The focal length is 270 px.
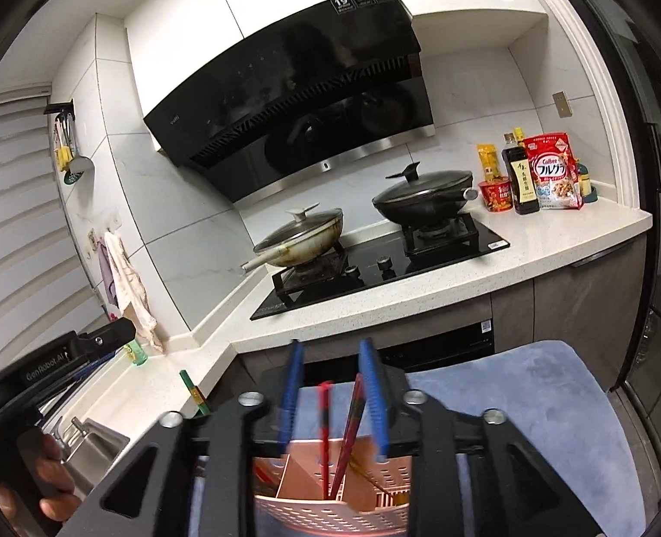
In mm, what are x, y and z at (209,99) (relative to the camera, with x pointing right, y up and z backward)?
(-374, 532, -653)

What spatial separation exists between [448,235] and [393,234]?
11.91 inches

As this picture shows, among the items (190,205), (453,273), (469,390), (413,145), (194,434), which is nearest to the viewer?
(194,434)

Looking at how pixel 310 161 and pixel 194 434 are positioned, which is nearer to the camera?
pixel 194 434

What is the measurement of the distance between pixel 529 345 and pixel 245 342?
26.17 inches

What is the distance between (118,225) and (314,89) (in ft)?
2.445

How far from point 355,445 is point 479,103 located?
1.198m

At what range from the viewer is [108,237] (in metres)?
0.647

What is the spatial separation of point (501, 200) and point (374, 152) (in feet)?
1.661

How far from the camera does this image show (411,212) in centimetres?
69.1

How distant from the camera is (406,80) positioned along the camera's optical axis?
703 millimetres

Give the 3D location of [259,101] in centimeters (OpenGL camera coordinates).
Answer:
(-21.3, 50.6, -67.5)

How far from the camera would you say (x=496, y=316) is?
54.0 centimetres

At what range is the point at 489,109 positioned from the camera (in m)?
0.818

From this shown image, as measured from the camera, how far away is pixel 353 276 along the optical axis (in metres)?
0.725

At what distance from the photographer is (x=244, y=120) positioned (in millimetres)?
716

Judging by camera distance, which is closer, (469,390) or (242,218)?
(469,390)

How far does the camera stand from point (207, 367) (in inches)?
23.55

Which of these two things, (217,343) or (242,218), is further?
(242,218)

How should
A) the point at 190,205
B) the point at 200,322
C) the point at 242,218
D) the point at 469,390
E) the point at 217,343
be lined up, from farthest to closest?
the point at 242,218, the point at 190,205, the point at 200,322, the point at 217,343, the point at 469,390

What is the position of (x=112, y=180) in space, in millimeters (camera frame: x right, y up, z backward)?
(-670, 284, -588)

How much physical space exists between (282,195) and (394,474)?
42.95 inches

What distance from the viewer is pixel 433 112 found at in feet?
2.889
